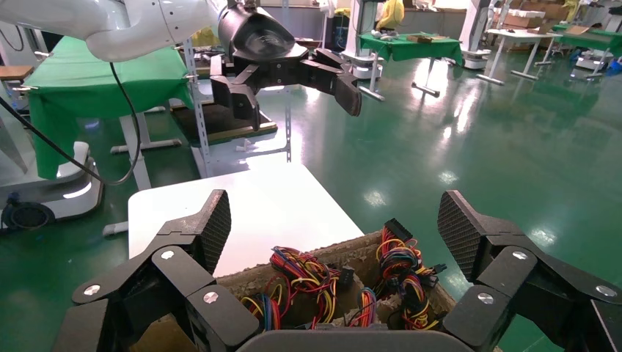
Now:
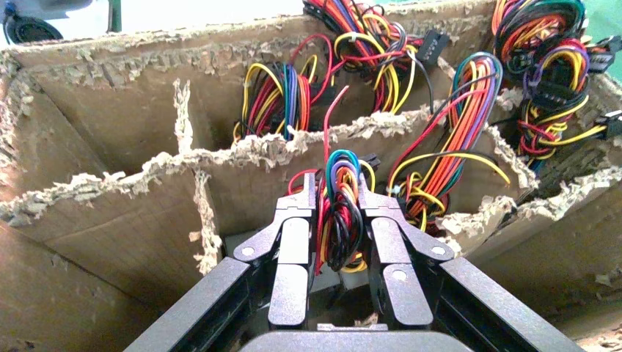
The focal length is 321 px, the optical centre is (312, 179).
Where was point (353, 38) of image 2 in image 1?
[300, 281]
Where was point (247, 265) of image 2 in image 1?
on the gripper
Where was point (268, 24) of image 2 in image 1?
[252, 272]
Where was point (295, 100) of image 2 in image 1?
[271, 317]
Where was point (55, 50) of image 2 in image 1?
hidden
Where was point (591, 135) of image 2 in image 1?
[434, 325]
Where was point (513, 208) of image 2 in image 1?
out of view
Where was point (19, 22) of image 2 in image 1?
[16, 207]
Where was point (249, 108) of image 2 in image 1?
hidden
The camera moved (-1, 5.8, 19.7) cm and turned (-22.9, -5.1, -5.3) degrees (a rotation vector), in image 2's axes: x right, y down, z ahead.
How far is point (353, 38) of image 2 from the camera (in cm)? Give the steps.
In image 1: (300, 281)
Lens distortion: small
Without the rotation = (300, 281) rotated by (22.9, 5.1, 5.3) degrees = (326, 149)
Parallax in y = 149 - 38 = 111 px
Pixels from centre = 149 - 179 = -30 px
Depth = (focal length · move down - pixels from centre · move ahead) / parallax = (321 · 5.8 - (-30) · 19.7) / 111 = (1861.8 - (-591)) / 111 = 2452.8 / 111 = 22.1 cm
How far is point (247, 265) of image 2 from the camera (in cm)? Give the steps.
In image 1: it moves with the camera, so can't triangulate
Depth ≈ 8.9 cm
